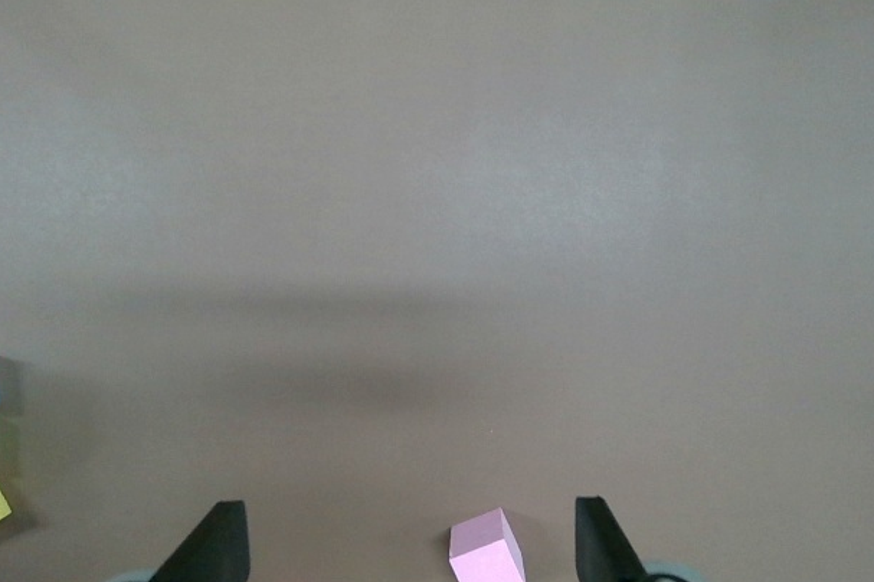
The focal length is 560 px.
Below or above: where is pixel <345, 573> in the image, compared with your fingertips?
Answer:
below
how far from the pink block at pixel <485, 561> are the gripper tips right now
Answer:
432 mm
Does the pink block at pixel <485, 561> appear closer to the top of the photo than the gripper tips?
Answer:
no
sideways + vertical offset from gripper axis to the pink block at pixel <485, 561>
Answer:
right: 50 mm, down: 239 mm
